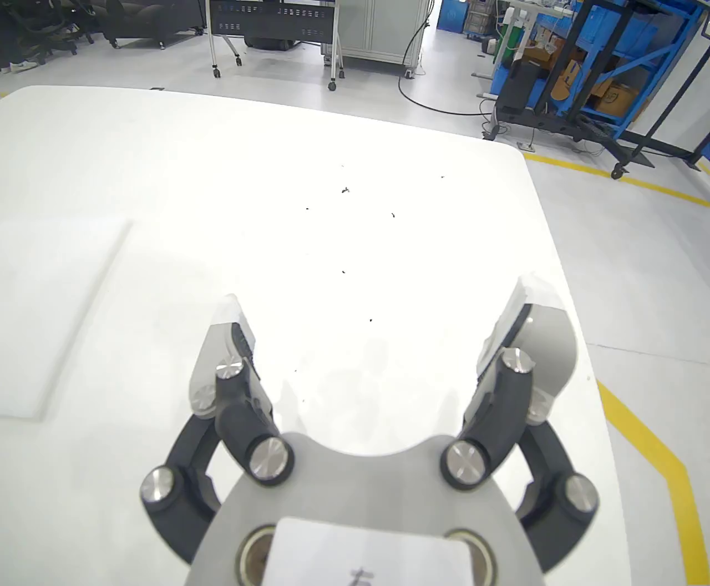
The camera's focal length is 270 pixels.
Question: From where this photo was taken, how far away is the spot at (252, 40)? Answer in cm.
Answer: 244.5 cm

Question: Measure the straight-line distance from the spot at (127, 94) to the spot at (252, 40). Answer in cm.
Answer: 293.5 cm

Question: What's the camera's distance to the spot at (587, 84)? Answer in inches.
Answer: 59.2 in

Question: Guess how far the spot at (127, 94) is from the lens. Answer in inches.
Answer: 16.6 in

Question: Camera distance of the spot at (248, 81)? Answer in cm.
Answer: 199.7 cm

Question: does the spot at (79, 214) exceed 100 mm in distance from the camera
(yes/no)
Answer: Yes

